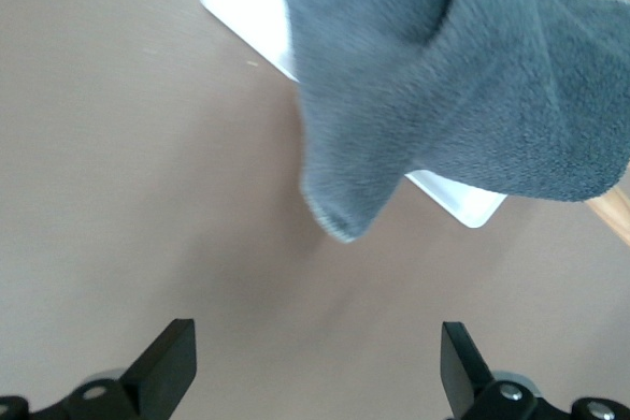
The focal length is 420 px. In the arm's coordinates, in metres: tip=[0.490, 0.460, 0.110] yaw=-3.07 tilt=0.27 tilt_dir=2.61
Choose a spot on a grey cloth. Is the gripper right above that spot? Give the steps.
Grey cloth: at (445, 62)
Spot straight below the gripper: (292, 230)
Offset right in the picture ≈ 0.036 m
Offset up in the picture ≈ 0.102 m
Picture right, in the arm's axes = (cos(yaw), sin(yaw)) = (cos(-3.07), sin(-3.07)) = (-0.997, -0.072)
Picture up, in the arm's axes = (-sin(yaw), cos(yaw)) = (0.072, -0.997)
Move = offset right × picture right + offset up × picture up = 0.036 × (-0.997, -0.072) + 0.102 × (0.072, -0.997) = (-0.029, -0.104) m
New position = tip + move = (0.490, 0.460) + (-0.029, -0.104) = (0.461, 0.356) m
Distance to move = √((-0.029)² + (-0.104)²) = 0.108 m
Lined up (within 0.02 m)? 0.108 ≥ 0.02, so no
